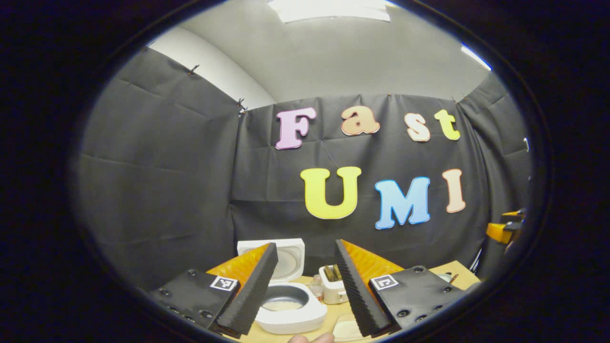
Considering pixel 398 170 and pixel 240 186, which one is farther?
pixel 240 186

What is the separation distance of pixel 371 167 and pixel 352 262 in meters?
0.815

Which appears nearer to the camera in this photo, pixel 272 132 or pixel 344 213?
pixel 344 213

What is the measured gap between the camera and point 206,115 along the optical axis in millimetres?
820

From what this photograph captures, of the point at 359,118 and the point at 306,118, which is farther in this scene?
the point at 306,118

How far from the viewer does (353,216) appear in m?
0.801

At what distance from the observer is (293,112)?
107.6cm

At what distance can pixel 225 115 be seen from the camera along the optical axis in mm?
1021

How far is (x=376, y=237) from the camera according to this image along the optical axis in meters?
0.740

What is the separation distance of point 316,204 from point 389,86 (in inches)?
112.03

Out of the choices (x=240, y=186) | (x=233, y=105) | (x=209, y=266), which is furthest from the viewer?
(x=233, y=105)

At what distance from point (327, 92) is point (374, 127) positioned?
2.335m

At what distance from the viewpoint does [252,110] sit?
47.98 inches

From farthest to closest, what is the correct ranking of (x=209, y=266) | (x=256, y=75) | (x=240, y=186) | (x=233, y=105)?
1. (x=256, y=75)
2. (x=233, y=105)
3. (x=240, y=186)
4. (x=209, y=266)

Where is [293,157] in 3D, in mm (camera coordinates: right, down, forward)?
(-77, -122, 982)

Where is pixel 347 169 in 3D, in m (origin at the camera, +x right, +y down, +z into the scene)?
(0.243, -0.030, 0.854)

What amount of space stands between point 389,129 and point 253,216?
1088 mm

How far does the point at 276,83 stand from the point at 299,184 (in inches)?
101.13

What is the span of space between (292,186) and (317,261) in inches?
22.07

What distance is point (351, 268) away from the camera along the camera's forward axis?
0.085 m

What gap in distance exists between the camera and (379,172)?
80.1cm

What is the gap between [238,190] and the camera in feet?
3.260

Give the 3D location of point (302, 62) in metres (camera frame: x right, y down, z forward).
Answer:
(-0.045, -2.076, 1.834)
